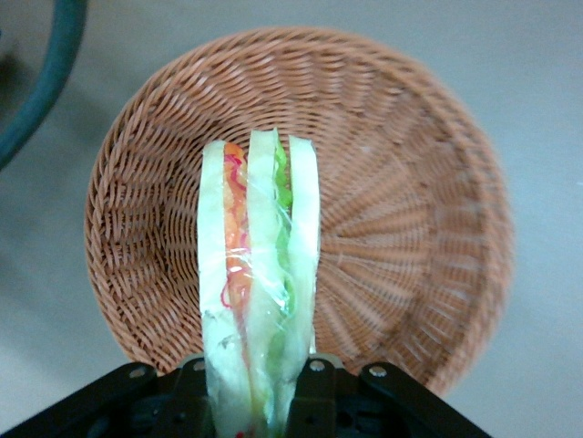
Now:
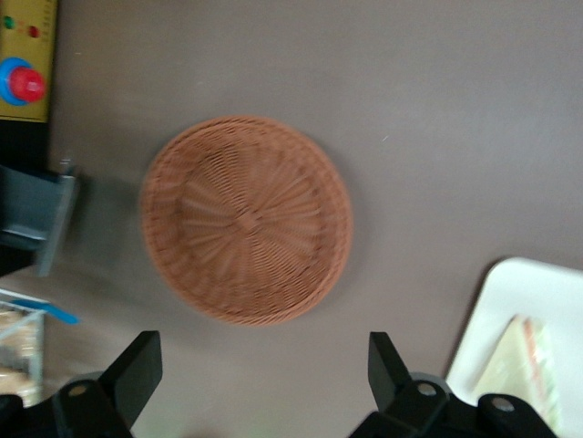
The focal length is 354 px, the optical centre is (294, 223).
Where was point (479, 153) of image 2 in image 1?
out of view
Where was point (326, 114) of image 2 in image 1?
[498, 105]
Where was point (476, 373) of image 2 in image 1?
out of view
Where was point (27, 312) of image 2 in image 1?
out of view
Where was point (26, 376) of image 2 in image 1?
out of view
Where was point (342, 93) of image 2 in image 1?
[543, 77]
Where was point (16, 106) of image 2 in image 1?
out of view
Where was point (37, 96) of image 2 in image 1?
out of view
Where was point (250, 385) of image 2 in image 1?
out of view
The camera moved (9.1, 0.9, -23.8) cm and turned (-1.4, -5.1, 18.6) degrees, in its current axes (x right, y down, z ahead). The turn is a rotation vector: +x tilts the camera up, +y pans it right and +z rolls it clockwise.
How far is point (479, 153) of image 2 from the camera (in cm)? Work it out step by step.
Same point in image 1: out of view, so can't triangulate
Depth by eye ~ 46.7 cm
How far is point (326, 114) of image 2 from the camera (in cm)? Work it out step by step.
Same point in image 1: (498, 105)
Lens distortion: small
Without the rotation = (498, 105) rotated by (1.4, 5.1, -18.6) degrees = (490, 21)
Disparity in x = 490 - 326 = 164 px
Pixels from centre = 490 - 294 = 196 px
Depth = (focal length * move right - pixels from centre * move ahead) / disparity = (354 * 9.1 - 196 * (-23.8)) / 164 = (3221.4 - (-4664.8)) / 164 = 7886.2 / 164 = 48.1 cm
